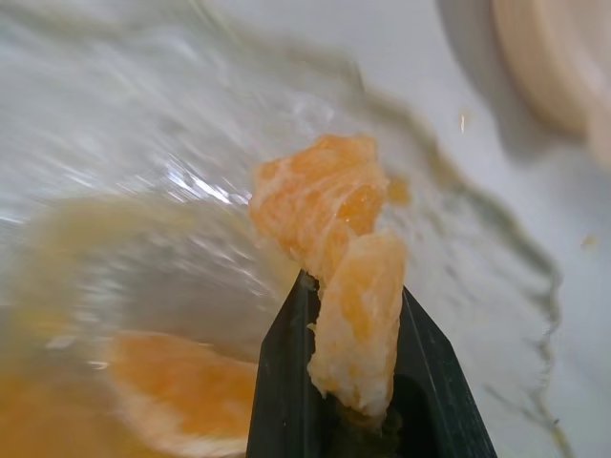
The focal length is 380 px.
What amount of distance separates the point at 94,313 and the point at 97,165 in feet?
0.15

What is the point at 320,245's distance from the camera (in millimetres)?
75

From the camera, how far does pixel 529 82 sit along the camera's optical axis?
5.18 inches

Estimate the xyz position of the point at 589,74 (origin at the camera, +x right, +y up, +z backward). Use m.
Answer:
(0.105, 0.056, -0.135)

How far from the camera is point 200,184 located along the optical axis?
0.379 feet

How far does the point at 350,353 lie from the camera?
0.06m

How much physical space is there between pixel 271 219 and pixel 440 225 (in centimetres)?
6.8

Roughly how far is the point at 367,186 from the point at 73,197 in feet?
0.27

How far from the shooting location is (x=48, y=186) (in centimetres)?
10.4

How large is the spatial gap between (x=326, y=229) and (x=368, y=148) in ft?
0.09

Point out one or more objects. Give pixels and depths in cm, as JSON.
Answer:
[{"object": "orange segment", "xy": [354, 324], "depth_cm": 6.0}]

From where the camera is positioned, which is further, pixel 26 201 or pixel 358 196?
pixel 26 201

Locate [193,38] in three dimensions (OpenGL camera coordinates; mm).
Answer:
(-29, 51, -101)

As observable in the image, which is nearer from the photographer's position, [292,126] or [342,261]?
[342,261]

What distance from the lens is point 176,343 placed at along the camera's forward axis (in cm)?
11.9

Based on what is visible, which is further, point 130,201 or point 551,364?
point 551,364

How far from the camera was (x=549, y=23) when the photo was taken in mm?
124

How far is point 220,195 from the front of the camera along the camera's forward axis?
0.12 meters
